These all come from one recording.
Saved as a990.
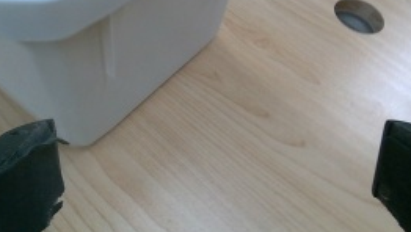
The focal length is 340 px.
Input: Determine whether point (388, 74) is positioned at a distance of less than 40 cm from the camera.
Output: Yes
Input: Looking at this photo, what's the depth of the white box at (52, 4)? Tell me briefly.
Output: Around 10.6 cm.
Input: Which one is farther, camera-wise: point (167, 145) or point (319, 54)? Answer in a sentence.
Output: The farther one is point (319, 54).
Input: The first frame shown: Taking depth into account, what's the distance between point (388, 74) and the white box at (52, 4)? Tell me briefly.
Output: approx 28.3 cm
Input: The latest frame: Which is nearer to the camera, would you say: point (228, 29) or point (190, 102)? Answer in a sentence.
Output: Point (190, 102) is in front.
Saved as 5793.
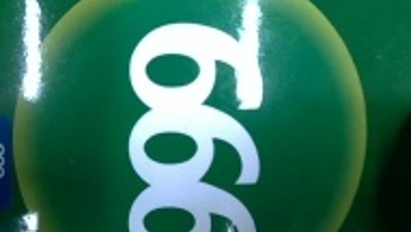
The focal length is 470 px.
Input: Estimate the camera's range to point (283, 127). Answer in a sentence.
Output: I'd estimate 7.9 cm.
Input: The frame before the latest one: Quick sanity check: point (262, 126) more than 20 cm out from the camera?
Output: Yes
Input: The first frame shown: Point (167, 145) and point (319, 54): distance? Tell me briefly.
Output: approx 16.0 cm
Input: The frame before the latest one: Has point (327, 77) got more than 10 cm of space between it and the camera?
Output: Yes
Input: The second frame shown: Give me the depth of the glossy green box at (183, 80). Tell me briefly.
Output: Estimated at 7.4 cm.
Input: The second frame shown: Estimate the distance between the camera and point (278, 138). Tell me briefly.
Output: Maybe 7.9 cm.
